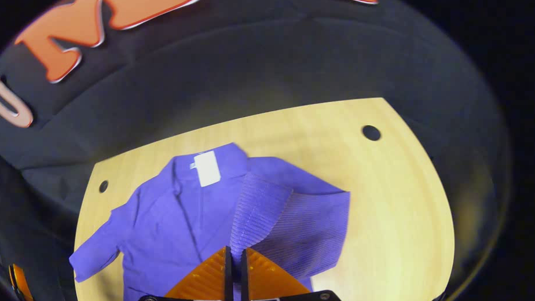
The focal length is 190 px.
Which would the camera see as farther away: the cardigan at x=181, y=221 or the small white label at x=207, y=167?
the small white label

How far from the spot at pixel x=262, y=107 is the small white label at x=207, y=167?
218 mm

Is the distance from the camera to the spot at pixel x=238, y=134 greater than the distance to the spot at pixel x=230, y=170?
yep

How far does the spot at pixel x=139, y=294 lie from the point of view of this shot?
205 mm

